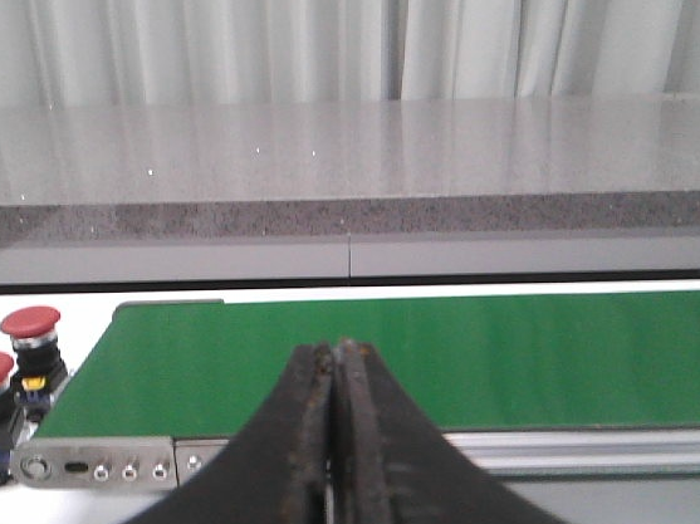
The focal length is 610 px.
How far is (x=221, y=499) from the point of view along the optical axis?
0.07 meters

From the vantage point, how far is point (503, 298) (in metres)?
0.45

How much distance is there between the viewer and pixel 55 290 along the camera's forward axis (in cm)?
63.6

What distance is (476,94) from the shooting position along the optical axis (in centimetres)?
101.8

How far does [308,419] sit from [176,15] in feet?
3.27

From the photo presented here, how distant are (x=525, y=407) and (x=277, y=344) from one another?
0.15 meters

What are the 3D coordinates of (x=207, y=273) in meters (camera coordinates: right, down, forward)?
(-0.146, 0.012, 0.631)

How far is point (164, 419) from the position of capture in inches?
12.84

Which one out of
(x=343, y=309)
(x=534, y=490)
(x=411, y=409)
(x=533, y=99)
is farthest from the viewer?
(x=533, y=99)

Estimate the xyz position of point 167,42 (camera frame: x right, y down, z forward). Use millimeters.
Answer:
(-292, -352, 973)

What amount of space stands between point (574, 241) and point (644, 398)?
308mm

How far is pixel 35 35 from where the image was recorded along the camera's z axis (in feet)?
3.17

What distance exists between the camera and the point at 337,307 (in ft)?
1.45

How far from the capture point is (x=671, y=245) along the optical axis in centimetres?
62.8

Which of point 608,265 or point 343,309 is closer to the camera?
point 343,309

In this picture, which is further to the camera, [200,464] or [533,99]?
[533,99]

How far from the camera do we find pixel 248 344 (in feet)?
1.30

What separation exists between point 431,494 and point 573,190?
1.878 feet

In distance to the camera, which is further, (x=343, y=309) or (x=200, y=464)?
(x=343, y=309)

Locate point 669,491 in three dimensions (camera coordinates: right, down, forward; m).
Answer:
(0.186, 0.134, 0.372)

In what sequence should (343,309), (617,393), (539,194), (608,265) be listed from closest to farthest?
1. (617,393)
2. (343,309)
3. (539,194)
4. (608,265)

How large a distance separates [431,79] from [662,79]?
0.38 m

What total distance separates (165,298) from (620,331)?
1.353 feet
